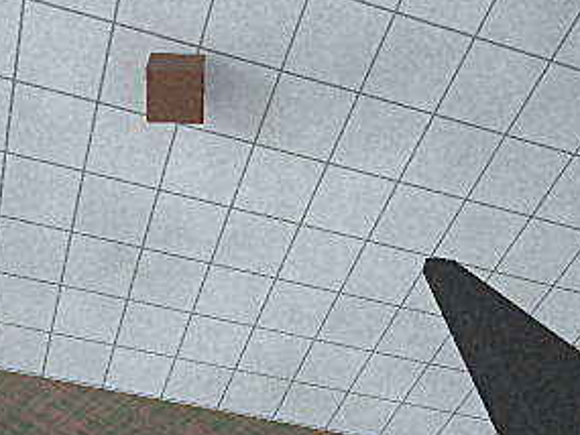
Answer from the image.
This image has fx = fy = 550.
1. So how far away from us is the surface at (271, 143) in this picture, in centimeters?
19.6
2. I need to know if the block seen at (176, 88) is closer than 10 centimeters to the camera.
no
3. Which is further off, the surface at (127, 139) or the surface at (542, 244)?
surface at (542, 244)
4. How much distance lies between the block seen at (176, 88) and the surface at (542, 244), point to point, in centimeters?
16.2
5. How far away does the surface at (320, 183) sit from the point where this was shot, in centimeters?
20.9
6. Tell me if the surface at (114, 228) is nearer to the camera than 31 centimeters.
yes
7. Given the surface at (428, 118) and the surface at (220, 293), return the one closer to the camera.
surface at (428, 118)
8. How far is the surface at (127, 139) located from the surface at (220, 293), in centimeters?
8.0
